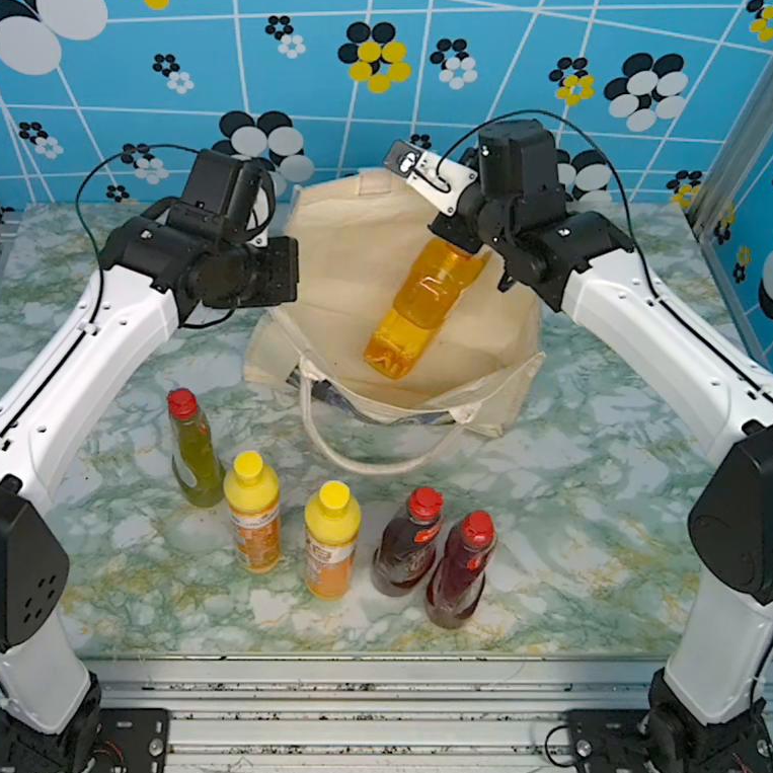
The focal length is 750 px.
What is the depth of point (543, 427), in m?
0.984
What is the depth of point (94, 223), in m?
1.220
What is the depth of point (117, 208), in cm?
125.3
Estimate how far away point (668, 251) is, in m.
1.188
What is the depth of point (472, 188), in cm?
75.3
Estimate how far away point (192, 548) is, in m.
0.890
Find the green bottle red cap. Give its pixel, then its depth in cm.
(199, 471), 81.9 cm
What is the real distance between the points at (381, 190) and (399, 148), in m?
0.126
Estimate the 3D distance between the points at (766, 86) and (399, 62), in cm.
51.7
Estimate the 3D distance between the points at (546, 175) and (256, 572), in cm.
54.6
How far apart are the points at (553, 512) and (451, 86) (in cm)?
60.1
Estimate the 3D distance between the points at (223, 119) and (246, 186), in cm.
52.0
